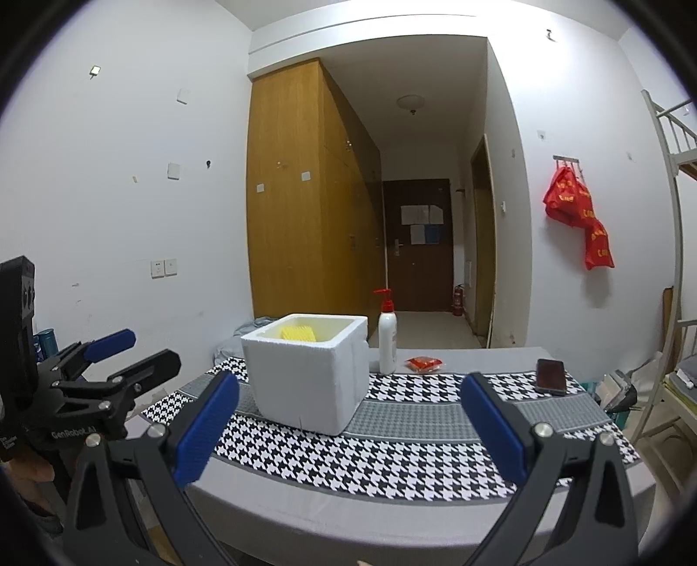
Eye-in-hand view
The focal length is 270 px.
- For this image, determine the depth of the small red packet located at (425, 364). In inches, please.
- 23.2 inches.
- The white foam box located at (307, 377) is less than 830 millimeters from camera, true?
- Yes.
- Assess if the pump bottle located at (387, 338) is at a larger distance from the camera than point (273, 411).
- Yes.
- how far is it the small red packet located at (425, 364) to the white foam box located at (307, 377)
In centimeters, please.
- 32.0 centimeters.
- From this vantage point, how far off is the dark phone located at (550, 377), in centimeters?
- 45.1 centimeters.
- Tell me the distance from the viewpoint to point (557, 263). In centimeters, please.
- 115.8 centimeters.
